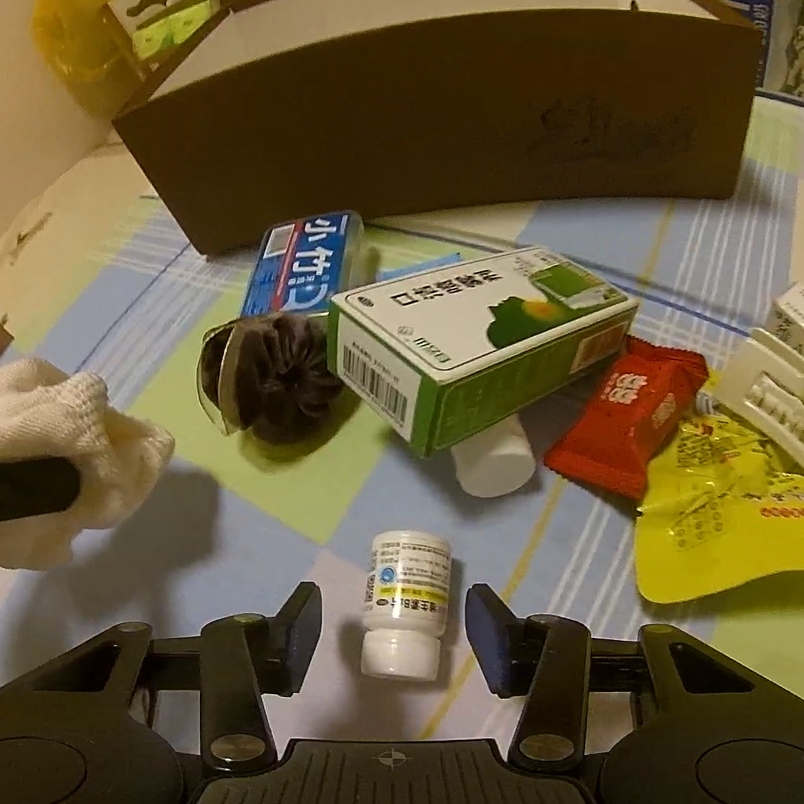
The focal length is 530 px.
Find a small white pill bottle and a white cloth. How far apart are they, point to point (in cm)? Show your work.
Small white pill bottle: at (410, 565), depth ≈ 16.5 cm
White cloth: at (23, 410), depth ≈ 14.2 cm
Gap in the image plane ≈ 13.7 cm
Depth gap = 16.5 - 14.2 = 2.3 cm
Total distance = √(gap in the image plane² + depth gap²) = √(13.7² + 2.3²) = 13.9 cm
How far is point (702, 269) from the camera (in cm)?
21.9
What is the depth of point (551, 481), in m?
0.194
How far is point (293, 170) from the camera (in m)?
0.248
